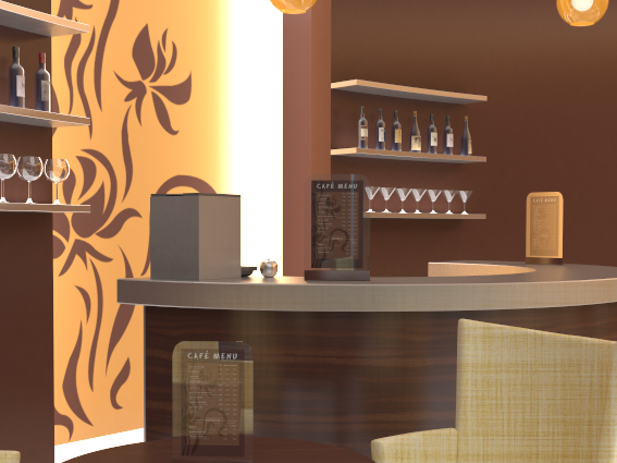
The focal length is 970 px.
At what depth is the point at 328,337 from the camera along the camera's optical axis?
357cm

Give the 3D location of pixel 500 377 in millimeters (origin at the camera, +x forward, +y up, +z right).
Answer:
(2986, -456, 599)

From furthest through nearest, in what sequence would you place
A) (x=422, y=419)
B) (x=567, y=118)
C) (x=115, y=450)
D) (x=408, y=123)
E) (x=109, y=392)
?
(x=567, y=118) → (x=408, y=123) → (x=109, y=392) → (x=422, y=419) → (x=115, y=450)

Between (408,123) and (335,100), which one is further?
(408,123)

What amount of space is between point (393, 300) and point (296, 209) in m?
4.29

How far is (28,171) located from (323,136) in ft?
8.26

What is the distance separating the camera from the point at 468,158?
6993 millimetres

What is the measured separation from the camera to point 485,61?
7401 millimetres

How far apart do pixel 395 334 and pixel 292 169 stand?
433 cm

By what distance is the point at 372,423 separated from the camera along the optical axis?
356 cm

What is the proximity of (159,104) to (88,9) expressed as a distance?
29.7 inches

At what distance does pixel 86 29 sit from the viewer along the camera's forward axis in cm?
472

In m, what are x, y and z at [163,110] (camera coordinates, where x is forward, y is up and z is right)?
(6.42, 0.79, -0.95)

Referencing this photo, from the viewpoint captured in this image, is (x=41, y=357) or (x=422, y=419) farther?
(x=41, y=357)

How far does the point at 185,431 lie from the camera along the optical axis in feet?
8.15

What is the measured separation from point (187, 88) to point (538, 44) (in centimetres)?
289

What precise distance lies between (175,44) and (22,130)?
2.01m

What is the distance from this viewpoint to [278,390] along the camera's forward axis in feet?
11.8

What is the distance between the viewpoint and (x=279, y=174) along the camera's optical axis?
23.8ft

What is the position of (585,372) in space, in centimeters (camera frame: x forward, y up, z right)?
(278, -41, 81)

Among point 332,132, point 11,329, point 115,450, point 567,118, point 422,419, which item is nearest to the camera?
point 115,450

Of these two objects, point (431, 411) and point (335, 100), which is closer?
point (431, 411)

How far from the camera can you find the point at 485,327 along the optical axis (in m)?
3.02
